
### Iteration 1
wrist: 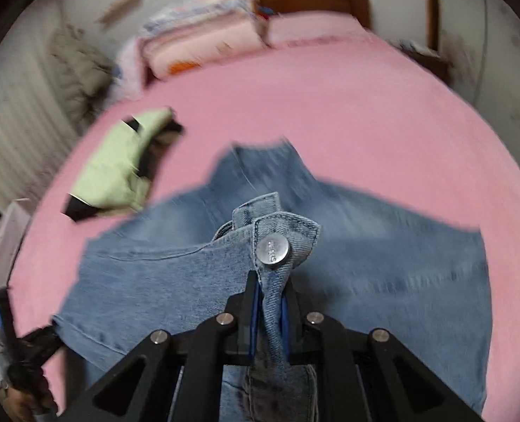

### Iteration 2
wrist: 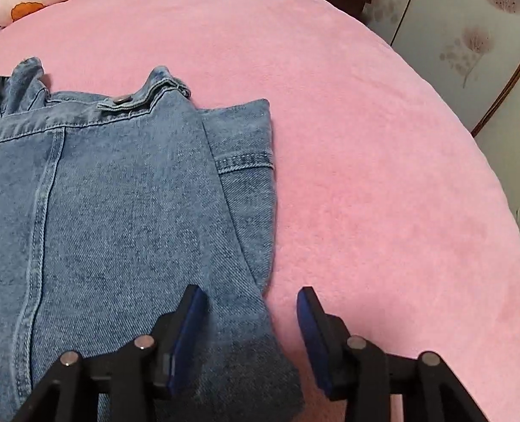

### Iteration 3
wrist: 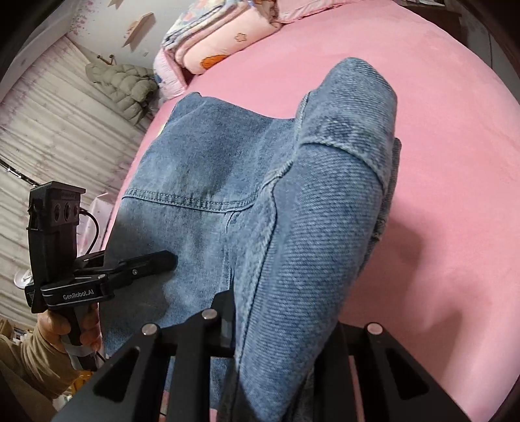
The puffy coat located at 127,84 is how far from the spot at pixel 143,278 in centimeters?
approx 194.1 cm
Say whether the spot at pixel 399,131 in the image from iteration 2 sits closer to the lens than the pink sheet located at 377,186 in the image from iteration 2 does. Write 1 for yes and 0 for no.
0
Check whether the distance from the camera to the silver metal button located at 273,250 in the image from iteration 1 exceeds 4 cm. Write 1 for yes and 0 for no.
1
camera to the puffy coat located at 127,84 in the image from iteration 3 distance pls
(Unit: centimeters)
It's 113.5 cm away.
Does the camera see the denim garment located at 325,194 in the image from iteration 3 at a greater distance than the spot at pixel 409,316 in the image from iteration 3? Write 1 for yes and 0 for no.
0
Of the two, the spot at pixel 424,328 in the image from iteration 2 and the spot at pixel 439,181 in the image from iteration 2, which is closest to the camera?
It looks like the spot at pixel 424,328 in the image from iteration 2 is nearer.
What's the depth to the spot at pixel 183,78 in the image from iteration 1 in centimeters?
The depth is 84.7 cm.
